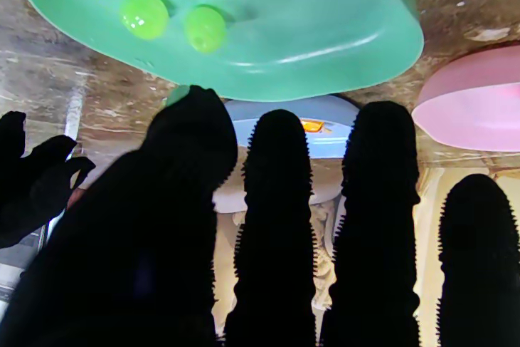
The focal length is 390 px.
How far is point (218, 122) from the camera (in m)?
0.089
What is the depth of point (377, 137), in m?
0.106
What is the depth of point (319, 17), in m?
0.169
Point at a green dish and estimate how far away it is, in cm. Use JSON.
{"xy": [290, 20], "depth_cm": 17.6}
